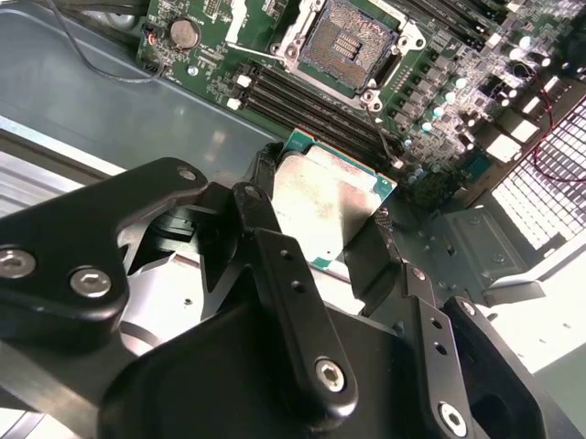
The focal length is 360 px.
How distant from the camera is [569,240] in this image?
215 mm

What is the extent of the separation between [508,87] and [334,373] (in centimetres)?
30.2

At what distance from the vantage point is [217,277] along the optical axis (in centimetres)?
10.4

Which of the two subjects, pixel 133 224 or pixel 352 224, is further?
pixel 352 224

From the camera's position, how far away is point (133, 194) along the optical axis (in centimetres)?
8.7

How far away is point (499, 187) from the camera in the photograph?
0.983 ft

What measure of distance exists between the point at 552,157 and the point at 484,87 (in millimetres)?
76

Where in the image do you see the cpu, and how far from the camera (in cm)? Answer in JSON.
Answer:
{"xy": [331, 204], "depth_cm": 14.3}

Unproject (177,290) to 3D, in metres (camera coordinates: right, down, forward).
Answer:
(-0.135, 0.085, 0.424)

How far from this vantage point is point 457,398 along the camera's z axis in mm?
73

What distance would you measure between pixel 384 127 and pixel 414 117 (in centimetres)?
2.6

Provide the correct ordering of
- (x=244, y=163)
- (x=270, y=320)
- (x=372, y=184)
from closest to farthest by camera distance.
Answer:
1. (x=270, y=320)
2. (x=372, y=184)
3. (x=244, y=163)

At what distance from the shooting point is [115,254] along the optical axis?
6.9cm

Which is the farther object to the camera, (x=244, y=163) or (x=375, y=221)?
(x=244, y=163)

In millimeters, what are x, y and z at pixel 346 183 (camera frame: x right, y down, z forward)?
(21, -13, 140)

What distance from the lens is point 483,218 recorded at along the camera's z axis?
0.288m

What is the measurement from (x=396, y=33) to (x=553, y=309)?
0.420 metres

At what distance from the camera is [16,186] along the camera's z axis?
391 mm
